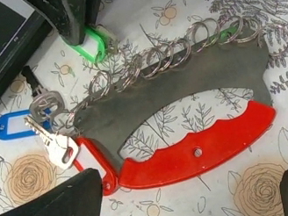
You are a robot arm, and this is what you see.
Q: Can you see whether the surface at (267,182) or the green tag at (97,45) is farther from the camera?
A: The green tag at (97,45).
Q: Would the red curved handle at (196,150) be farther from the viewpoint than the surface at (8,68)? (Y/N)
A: N.
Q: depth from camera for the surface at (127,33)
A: 12.0 in.
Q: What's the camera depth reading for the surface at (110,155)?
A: 10.9 in.
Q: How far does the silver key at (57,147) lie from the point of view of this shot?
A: 11.4 in.
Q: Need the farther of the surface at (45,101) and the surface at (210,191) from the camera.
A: The surface at (45,101).
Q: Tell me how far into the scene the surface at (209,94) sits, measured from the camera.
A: 10.6 in.
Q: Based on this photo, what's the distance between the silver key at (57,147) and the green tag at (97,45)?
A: 3.2 in.
